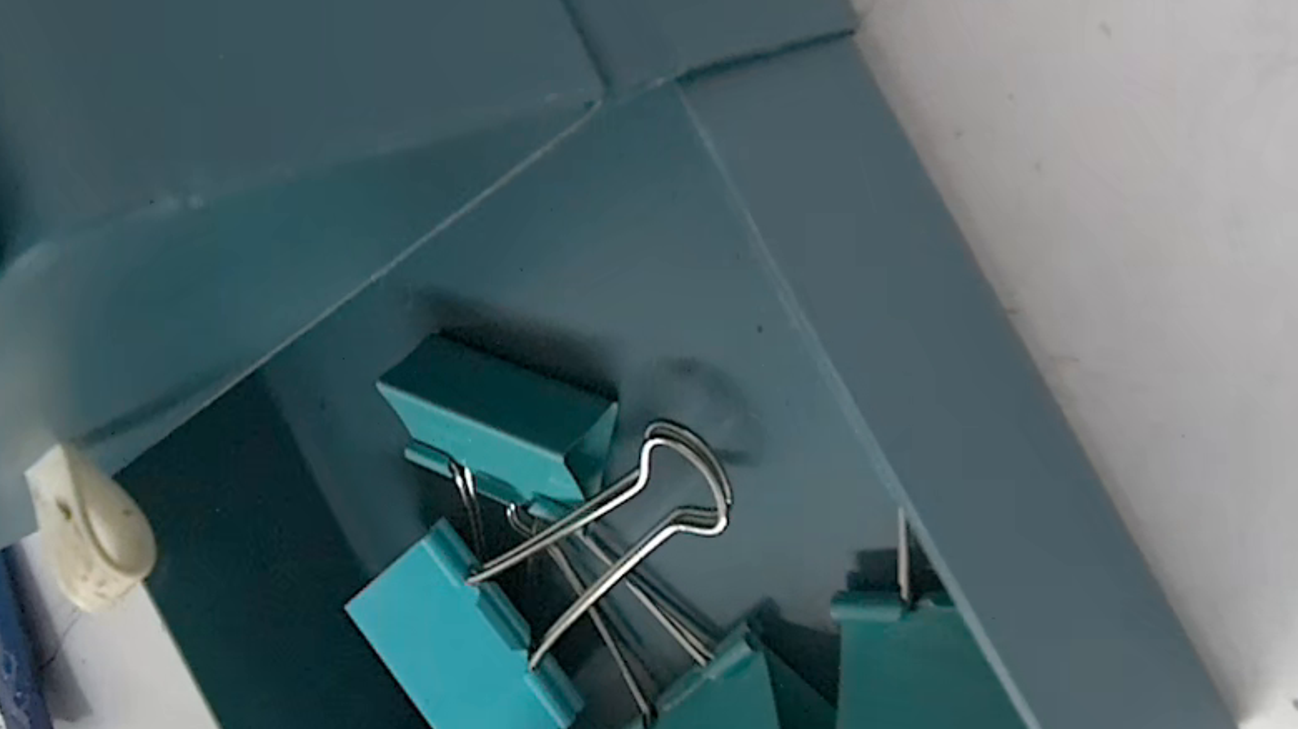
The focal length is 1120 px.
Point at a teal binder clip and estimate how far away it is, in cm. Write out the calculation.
Position in the image: (498, 418)
Opposite edges: (376, 383), (601, 466)
Size in the image = sqrt((601 - 376)^2 + (466 - 383)^2) = 240 px
Real size: about 5.6 cm
Distance from the camera = focal length * real size / size in the image = 1120 * 5.6 / 240 = 26.1 cm
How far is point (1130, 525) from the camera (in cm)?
18.2
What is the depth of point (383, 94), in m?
0.105
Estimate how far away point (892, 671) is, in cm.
19.8
